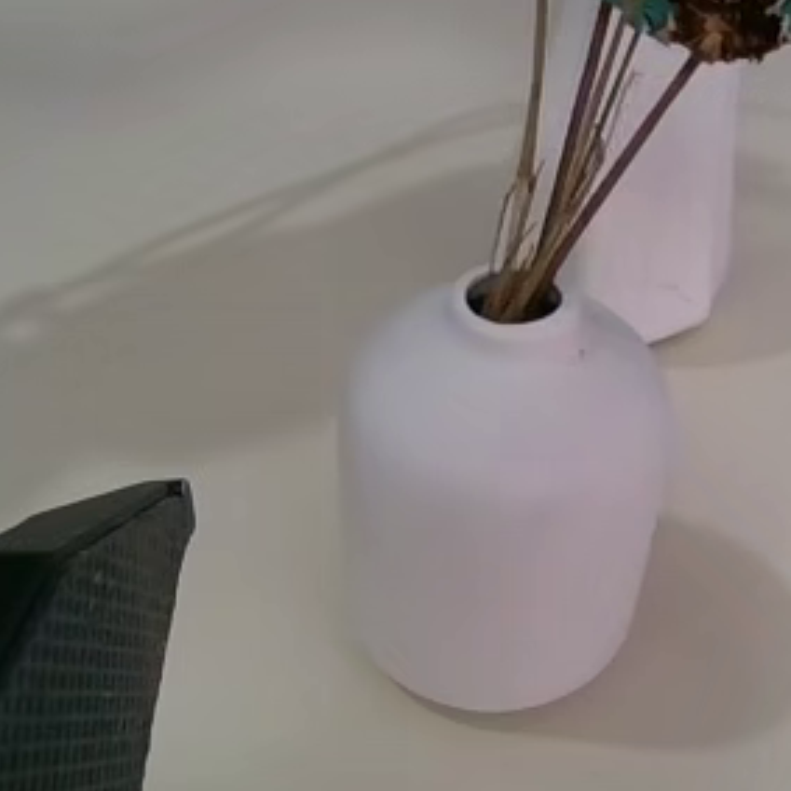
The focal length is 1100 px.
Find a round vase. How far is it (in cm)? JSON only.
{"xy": [504, 445], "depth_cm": 20.8}
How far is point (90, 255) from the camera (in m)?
0.387
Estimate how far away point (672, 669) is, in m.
0.272
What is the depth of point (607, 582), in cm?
23.3
